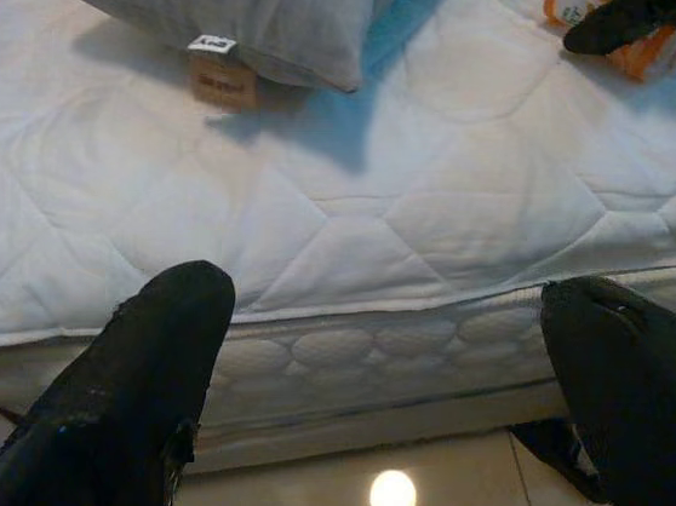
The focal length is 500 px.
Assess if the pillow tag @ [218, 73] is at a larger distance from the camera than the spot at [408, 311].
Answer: nope
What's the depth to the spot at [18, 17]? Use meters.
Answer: From the viewpoint of this photo, the spot at [18, 17] is 0.467 m away.
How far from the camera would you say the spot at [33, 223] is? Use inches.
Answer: From the viewpoint of this photo, the spot at [33, 223] is 14.2 in away.
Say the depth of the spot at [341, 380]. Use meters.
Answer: The spot at [341, 380] sits 0.475 m from the camera.
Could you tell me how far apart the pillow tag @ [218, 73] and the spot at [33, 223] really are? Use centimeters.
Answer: The real-world distance between the pillow tag @ [218, 73] and the spot at [33, 223] is approximately 17.9 cm.
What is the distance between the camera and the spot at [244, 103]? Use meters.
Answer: The spot at [244, 103] sits 0.338 m from the camera.
